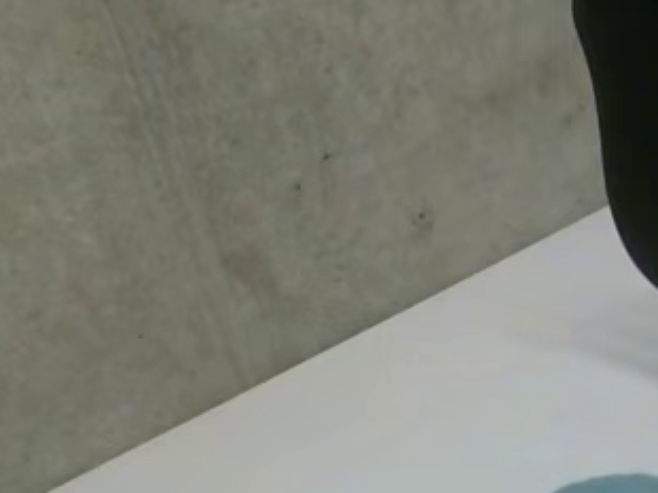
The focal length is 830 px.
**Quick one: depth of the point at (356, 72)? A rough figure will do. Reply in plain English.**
Around 76 cm.

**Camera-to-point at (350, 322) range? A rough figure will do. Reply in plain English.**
Maybe 79 cm.

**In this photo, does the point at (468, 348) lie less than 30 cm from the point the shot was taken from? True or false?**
False

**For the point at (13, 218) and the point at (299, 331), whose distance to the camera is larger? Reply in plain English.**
That would be the point at (299, 331).

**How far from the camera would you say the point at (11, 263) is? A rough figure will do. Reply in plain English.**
Maybe 64 cm.

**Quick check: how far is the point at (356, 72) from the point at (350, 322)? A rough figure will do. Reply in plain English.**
That's roughly 23 cm.

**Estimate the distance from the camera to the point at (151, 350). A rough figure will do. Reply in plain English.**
Depth: 71 cm.

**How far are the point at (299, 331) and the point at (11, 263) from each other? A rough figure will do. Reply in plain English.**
Estimated: 27 cm.

